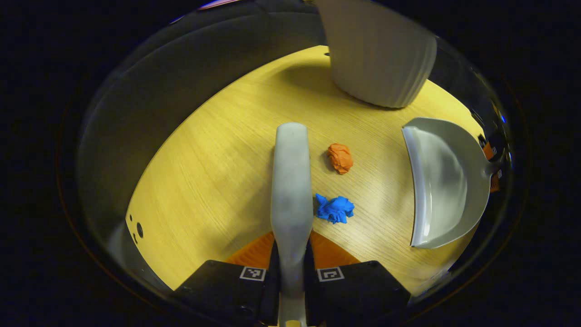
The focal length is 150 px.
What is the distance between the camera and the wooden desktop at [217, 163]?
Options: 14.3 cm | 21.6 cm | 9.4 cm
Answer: 21.6 cm
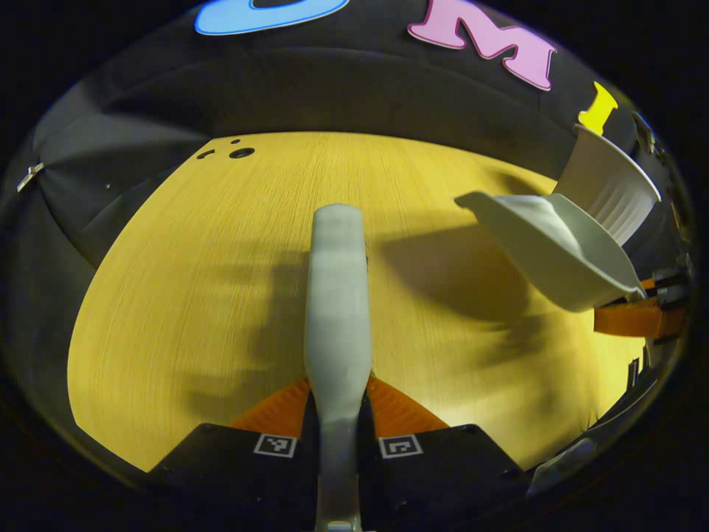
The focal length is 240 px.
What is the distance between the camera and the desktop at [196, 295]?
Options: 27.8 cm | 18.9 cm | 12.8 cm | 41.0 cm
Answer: 18.9 cm
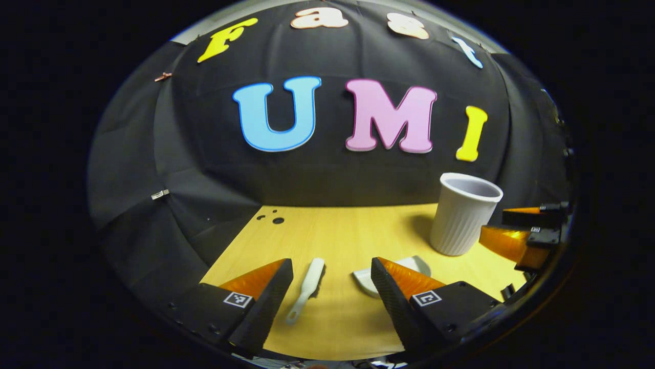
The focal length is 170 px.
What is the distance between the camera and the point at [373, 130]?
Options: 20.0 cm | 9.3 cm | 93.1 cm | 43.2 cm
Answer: 43.2 cm
